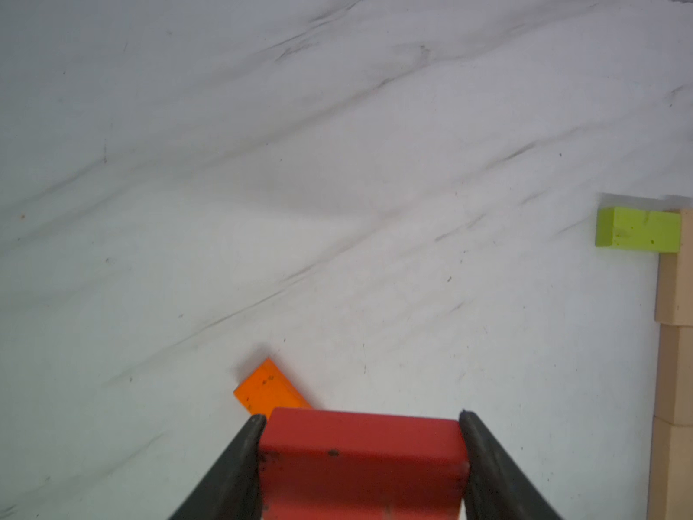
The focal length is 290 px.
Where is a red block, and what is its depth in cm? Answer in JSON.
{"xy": [344, 466], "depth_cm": 7.6}
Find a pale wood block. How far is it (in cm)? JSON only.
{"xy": [685, 266], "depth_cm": 23.3}
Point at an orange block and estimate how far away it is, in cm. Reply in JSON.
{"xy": [267, 392], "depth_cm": 19.9}
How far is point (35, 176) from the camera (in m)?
0.194
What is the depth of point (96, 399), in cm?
20.1
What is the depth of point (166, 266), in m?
0.204
